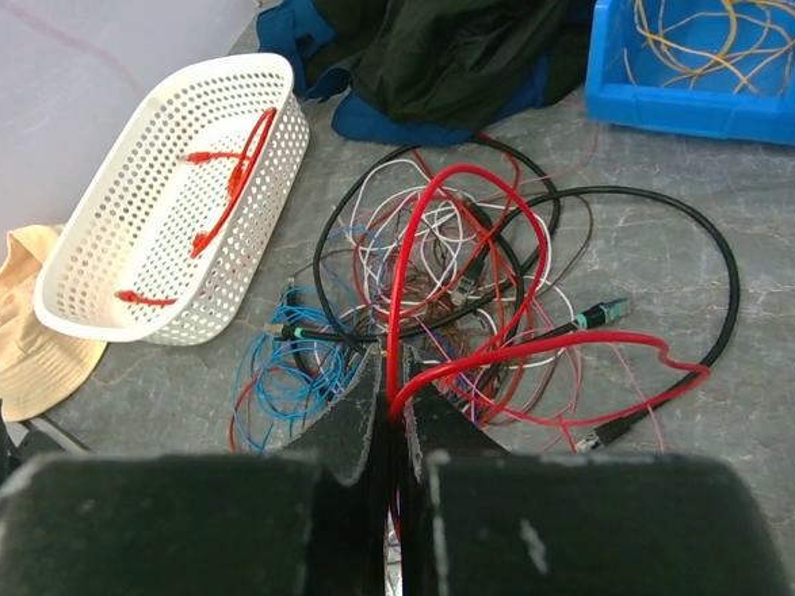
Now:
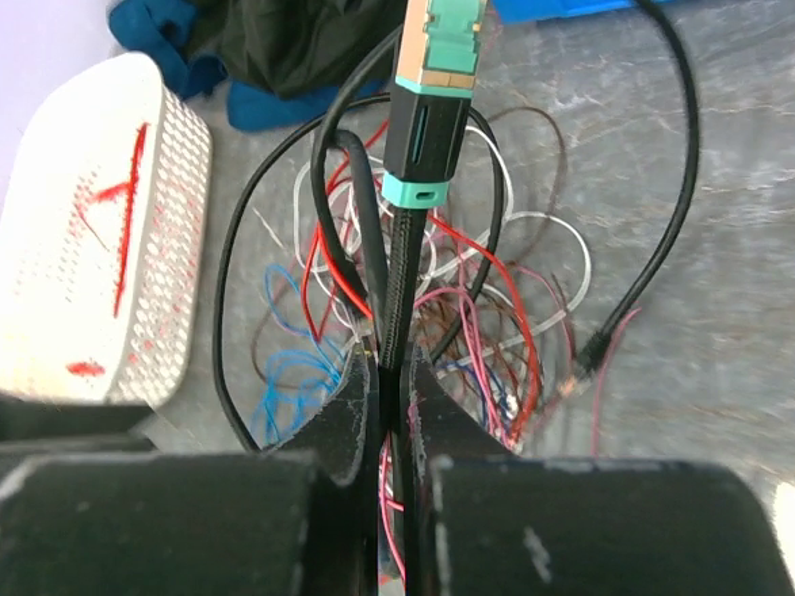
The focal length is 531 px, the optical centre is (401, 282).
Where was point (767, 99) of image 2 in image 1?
[775, 230]
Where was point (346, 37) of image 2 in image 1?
[465, 91]
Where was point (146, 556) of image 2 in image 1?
on the gripper
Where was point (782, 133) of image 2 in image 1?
[781, 257]
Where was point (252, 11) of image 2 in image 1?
[401, 50]
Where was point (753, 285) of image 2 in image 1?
[737, 362]
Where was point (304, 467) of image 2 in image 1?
on the gripper
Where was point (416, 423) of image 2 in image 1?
on the gripper
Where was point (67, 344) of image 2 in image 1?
[120, 273]
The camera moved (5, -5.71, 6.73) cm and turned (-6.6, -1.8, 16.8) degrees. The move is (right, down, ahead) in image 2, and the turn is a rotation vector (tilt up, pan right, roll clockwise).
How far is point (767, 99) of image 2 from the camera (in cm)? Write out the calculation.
Match in image 1: (775, 230)
Lens distortion: small
Without the rotation = (775, 230) rotated by (6.6, 1.8, -16.8) degrees = (770, 51)
Parallax in y = 51 - 99 = -48 px
Pixels from centre = 51 - 282 = -231 px
Depth = (focal length × move down - pixels from centre × move ahead) / parallax = (531 × (-5.71) - (-231) × 6.73) / (-48) = (-3032.01 - (-1554.63)) / (-48) = -1477.38 / (-48) = 30.8 cm
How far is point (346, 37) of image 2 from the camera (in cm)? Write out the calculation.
Match in image 1: (465, 91)
Lens distortion: small
Without the rotation = (465, 91) rotated by (6.6, 1.8, -16.8) degrees = (415, 5)
Parallax in x = 415 - 346 = 69 px
Pixels from centre = 415 - 401 = 14 px
Depth = (focal length × move right - pixels from centre × move ahead) / parallax = (531 × 5 - 14 × 6.73) / 69 = (2655 - 94.22) / 69 = 2560.78 / 69 = 37.1 cm
